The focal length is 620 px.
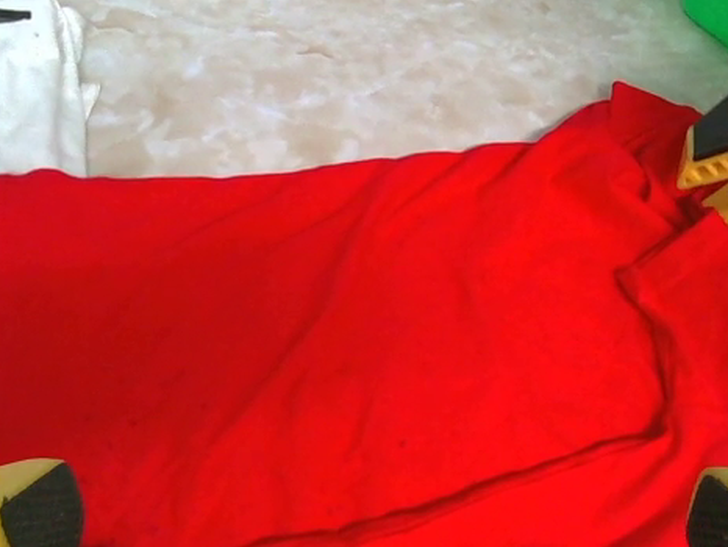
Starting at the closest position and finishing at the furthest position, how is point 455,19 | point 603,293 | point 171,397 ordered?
point 171,397 → point 603,293 → point 455,19

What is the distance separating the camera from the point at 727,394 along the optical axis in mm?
369

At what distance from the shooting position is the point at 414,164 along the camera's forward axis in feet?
1.421

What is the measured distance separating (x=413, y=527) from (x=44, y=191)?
0.289m

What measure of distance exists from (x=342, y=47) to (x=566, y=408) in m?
0.329

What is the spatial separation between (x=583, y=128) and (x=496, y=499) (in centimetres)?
28.3

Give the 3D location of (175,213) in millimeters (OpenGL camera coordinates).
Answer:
(-120, 39, -397)

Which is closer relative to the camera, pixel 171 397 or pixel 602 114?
pixel 171 397

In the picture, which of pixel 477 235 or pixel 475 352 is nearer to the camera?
pixel 475 352

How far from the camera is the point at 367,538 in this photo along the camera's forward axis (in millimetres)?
310

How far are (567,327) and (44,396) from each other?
0.999ft

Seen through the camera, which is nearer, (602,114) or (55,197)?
(55,197)

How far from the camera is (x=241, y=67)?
475 millimetres

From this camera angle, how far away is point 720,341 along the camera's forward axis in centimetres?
38.7

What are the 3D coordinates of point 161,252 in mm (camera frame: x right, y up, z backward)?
(-124, 13, -381)

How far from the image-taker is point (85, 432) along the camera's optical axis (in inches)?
12.68

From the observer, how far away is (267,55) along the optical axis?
0.486m

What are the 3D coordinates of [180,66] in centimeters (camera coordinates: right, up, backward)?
(-13.9, 15.8, -46.8)

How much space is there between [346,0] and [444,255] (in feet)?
0.880

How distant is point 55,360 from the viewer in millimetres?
341

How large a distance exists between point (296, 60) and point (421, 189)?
157mm

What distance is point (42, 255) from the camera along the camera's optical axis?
1.189 ft

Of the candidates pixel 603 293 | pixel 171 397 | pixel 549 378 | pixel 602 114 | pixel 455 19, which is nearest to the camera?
pixel 171 397
